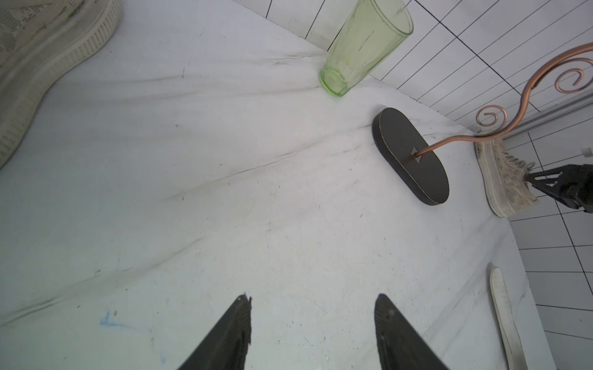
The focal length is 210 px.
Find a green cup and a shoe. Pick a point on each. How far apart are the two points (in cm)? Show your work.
Green cup: pixel (377, 27), depth ≈ 26.4 cm
Shoe: pixel (509, 195), depth ≈ 54.5 cm
Gap across the image ≈ 49.3 cm
Depth gap = 54.5 - 26.4 = 28.1 cm
Straight-line distance = sqrt(gap across the image^2 + depth gap^2) = sqrt(49.3^2 + 28.1^2) = 56.7 cm
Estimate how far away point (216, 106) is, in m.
0.259
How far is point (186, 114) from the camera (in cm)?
23.8
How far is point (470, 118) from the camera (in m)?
0.629
